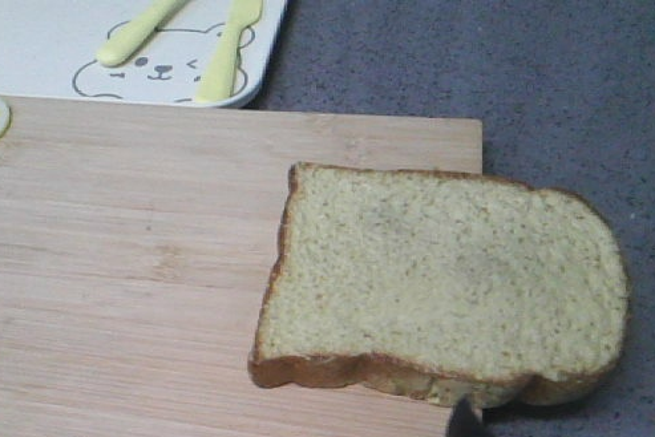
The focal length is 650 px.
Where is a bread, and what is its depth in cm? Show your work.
Location: (444, 284)
Edge pixels: (272, 271), (627, 307)
Apparent span = sqrt((627 - 272)^2 + (307 - 271)^2) = 357 px
True span: about 13.7 cm
Distance = focal length * true span / apparent span = 650 * 13.7 / 357 = 24.9 cm
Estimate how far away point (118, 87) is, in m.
0.418
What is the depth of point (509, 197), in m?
0.286
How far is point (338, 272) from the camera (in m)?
0.273
